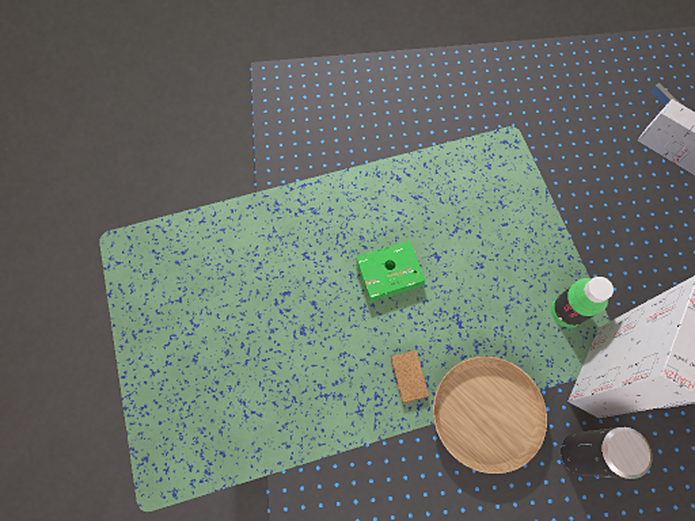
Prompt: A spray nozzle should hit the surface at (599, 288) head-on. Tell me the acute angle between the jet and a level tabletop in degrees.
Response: Around 89°.

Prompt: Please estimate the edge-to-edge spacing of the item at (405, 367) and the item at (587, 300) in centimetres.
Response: Around 20.3 cm.

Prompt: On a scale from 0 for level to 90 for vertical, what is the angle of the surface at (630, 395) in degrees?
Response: Around 90°.

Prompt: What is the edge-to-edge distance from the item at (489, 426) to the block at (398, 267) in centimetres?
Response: Around 12.3 cm.

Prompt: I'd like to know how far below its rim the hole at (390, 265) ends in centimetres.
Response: Around 1.7 cm.

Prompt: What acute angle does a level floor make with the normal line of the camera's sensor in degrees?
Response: Around 70°.

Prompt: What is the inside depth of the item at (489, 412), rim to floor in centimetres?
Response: Around 1.9 cm.

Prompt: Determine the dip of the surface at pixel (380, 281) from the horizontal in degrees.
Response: Around 0°.

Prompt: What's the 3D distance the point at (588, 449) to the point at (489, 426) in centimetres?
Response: Around 12.9 cm.

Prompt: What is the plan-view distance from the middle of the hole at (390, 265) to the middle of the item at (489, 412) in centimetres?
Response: Around 24.0 cm.

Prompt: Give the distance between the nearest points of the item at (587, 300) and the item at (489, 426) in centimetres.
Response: Around 9.5 cm.

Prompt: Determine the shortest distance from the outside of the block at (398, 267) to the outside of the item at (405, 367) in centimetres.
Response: Around 8.5 cm.

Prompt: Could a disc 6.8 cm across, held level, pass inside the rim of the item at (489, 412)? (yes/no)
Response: Yes.

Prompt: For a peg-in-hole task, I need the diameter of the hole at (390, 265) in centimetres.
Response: Around 1.6 cm.

